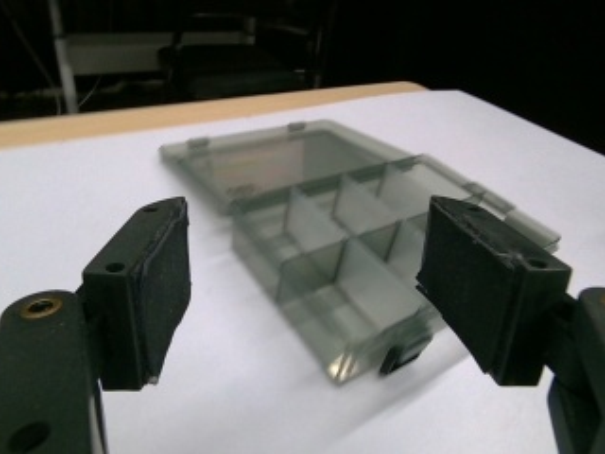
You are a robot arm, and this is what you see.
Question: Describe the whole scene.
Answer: An open, see-through plastic box with divided compartments sits on a white surface with a light wood-coloured edge. Two black gripper fingers reach in from the left and right sides of the view. The background is dark, with what looks like part of a chair near the top.

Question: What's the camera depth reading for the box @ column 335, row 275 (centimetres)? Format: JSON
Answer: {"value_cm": 27.3}

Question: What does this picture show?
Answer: It shows an open, see-through plastic box with compartments on a white surface, with two black gripper fingers in front of it.

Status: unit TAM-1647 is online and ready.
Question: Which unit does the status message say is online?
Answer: TAM-1647

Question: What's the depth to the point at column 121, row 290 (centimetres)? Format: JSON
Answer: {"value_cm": 6.6}

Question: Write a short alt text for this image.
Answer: Black gripper fingers in front of an open clear plastic compartment box.

